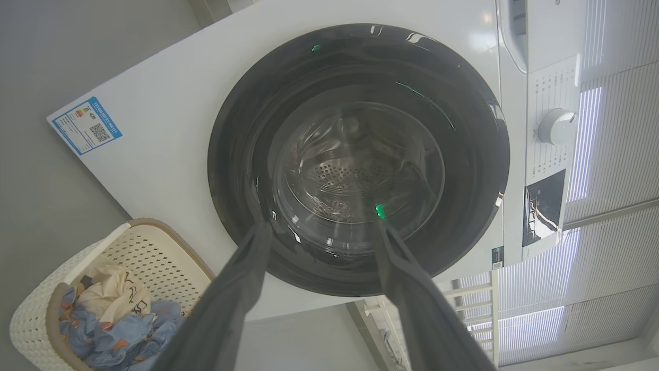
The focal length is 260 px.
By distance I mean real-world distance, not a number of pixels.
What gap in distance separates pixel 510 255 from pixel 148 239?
2.290 ft

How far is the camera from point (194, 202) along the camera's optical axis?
0.473 m

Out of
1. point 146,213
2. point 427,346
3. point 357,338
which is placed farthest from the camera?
point 357,338

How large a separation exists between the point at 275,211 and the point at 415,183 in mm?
259

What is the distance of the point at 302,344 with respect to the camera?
1.030 meters

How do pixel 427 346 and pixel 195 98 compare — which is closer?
pixel 427 346

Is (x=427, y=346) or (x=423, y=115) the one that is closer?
(x=427, y=346)

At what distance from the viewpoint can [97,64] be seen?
551 millimetres

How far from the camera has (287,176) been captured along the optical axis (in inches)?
18.62

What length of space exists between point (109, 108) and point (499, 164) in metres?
0.597

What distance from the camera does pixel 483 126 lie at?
36.3 cm

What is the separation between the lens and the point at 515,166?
1.398 ft

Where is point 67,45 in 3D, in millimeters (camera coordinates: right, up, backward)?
(-522, 281, -501)

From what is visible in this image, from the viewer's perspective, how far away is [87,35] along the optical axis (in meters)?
0.548

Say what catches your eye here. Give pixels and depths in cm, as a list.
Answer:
- dial [555,126]: 38.0 cm

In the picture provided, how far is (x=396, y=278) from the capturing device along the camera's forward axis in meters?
0.074

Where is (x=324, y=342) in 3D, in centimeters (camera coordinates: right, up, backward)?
(-1.9, -77.7, -123.9)

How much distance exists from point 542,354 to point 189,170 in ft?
11.581
